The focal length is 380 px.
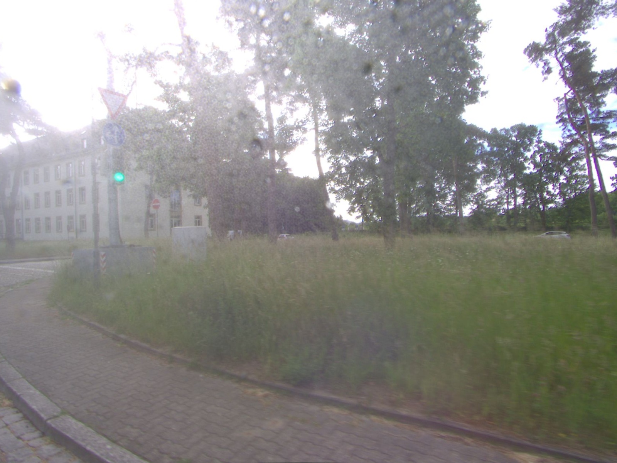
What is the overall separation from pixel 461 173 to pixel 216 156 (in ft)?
110

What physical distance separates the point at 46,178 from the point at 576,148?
70.1 m

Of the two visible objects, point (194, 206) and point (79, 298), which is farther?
point (194, 206)

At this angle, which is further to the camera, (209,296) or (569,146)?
(569,146)

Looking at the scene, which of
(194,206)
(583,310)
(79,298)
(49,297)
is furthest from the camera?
(194,206)

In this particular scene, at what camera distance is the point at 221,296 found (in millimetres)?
4632

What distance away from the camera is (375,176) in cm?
1866

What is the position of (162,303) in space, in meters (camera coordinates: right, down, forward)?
(-2.26, 1.08, 5.79)

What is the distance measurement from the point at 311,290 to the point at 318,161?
31.2 metres

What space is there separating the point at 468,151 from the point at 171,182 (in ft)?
58.1

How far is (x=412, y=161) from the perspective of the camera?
63.0 ft

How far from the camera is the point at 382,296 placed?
4.21m

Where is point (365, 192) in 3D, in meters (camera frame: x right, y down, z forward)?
(3.01, -1.98, 19.95)

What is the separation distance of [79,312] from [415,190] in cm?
1665

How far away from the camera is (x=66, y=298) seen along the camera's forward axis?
760 cm

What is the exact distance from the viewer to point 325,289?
14.6 ft

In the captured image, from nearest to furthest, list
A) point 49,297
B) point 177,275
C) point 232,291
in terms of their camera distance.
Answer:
point 232,291, point 177,275, point 49,297

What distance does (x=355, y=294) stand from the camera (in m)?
4.32

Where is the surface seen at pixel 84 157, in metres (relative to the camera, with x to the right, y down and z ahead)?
(-29.50, -9.32, 49.47)

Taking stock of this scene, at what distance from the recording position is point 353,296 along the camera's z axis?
4.36m

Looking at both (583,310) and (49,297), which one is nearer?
(583,310)

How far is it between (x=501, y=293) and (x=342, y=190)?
16.9m

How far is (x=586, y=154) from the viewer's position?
135ft
